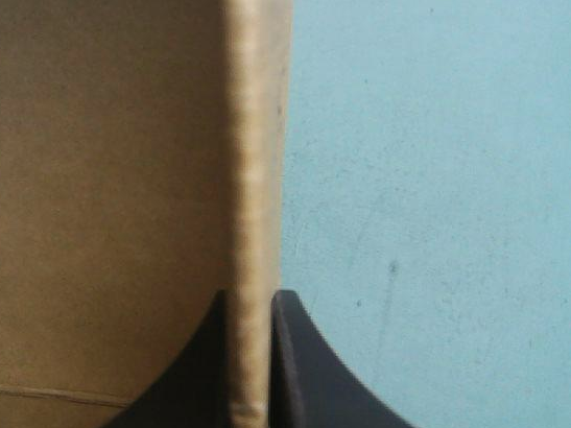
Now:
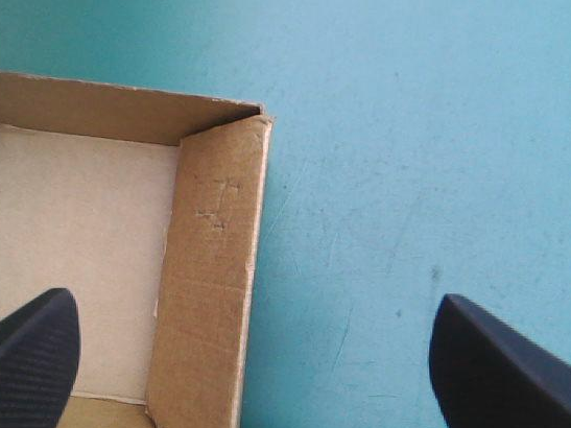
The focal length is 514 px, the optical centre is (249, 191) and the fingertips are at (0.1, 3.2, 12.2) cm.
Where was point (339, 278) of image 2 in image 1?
[305, 266]
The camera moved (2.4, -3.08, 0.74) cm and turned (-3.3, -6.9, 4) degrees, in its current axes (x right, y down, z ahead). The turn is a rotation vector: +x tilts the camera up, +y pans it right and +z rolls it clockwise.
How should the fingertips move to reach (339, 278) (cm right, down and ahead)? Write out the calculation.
Match in image 1: (305, 266)
Lens distortion: small
Corrected for the turn = (305, 266) rotated by (3.3, 6.9, -4) degrees = (372, 231)
Parallax in y = 231 - 278 = -47 px
Pixels from centre = 231 - 191 = 40 px
Depth = (focal length * move down - pixels from centre * move ahead) / parallax = (514 * (-3.08) - 40 * 0.74) / (-47) = (-1583.12 - 29.6) / (-47) = -1612.72 / (-47) = 34.3 cm
Right of the camera = (x - centre x) * depth / focal length = (339 - 249) * 34.3 / 514 = 6.0 cm
Down from the camera = (y - centre y) * depth / focal length = (278 - 191) * 34.3 / 514 = 5.8 cm
Offset = (right, down, depth) - fingertips = (6.0, 5.8, 34.3) - (0.1, 3.2, 12.2) = (5.9, 2.6, 22.1) cm
Is that point where the fingertips would close? no
